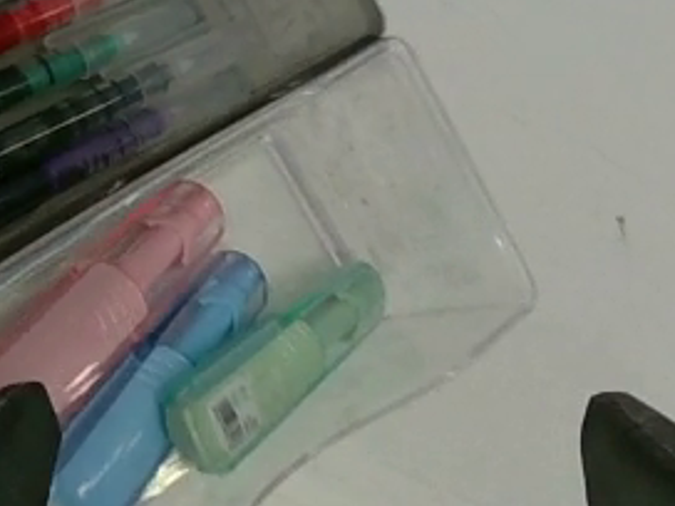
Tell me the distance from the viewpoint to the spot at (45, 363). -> Roughly 0.237 metres.
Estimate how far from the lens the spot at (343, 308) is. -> About 0.287 metres from the camera.
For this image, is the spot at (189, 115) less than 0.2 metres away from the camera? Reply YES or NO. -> NO
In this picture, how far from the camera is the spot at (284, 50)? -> 0.264 metres.
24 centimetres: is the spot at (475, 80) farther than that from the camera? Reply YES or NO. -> YES
